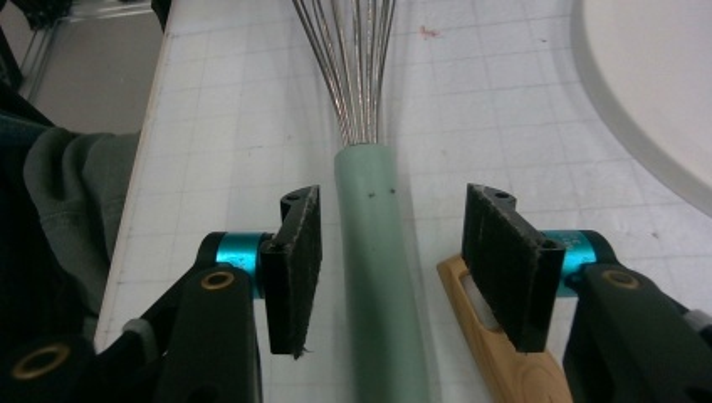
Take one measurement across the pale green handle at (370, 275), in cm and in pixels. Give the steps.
Actual size: about 2.0 cm
Endpoints: (346, 278), (408, 271)
Apparent size = sqrt((408 - 346)^2 + (278 - 271)^2) = 62 px
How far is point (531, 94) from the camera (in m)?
0.159
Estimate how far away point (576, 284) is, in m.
0.070
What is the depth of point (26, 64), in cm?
119.9
